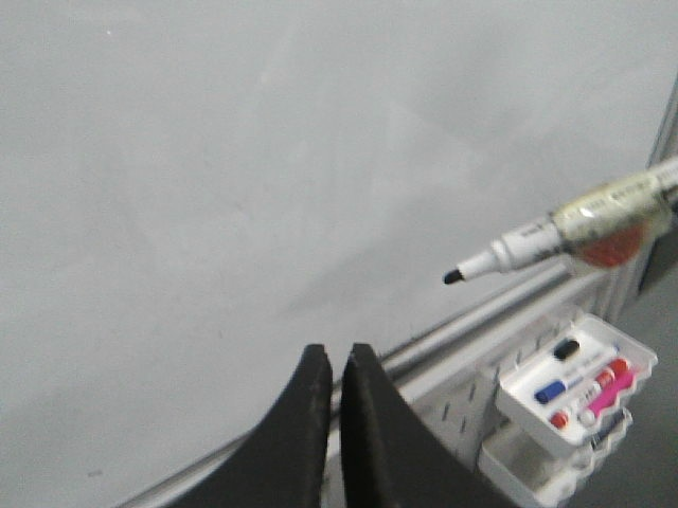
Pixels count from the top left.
- Which is the more faraway one, the spot at pixel 435,210 or the spot at pixel 522,162?
- the spot at pixel 522,162
- Is it the case that the spot at pixel 322,177 is closer to the camera than the spot at pixel 588,128? Answer yes or no.
- yes
- Looking at this photo, what's the depth of the spot at pixel 396,234?
- 28.2 centimeters
- Estimate depth: the spot at pixel 395,304.
- 30.9 centimeters
